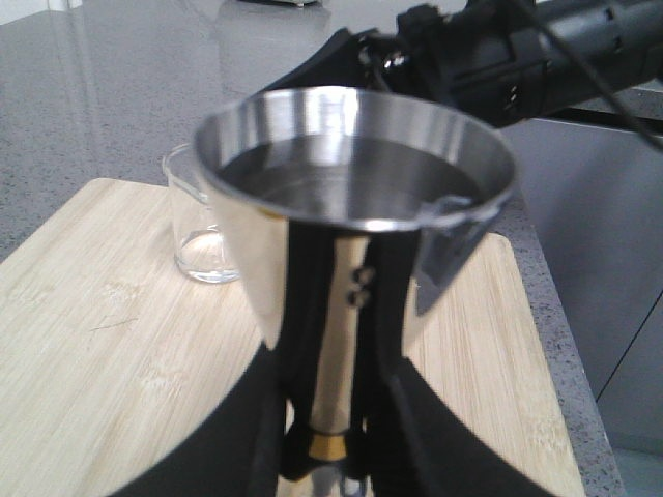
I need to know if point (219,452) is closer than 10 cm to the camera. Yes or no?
yes

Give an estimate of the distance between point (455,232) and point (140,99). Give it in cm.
About 50.6 cm.

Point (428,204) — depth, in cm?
It's roughly 9.9 cm from the lens.

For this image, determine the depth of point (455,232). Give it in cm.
It's about 6.4 cm away.

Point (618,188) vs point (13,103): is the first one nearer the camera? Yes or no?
no

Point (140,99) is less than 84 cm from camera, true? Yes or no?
yes

